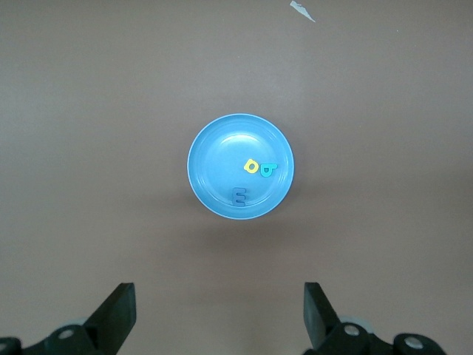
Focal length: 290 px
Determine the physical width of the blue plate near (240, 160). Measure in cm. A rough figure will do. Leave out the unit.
20
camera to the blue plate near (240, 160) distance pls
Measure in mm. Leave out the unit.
548
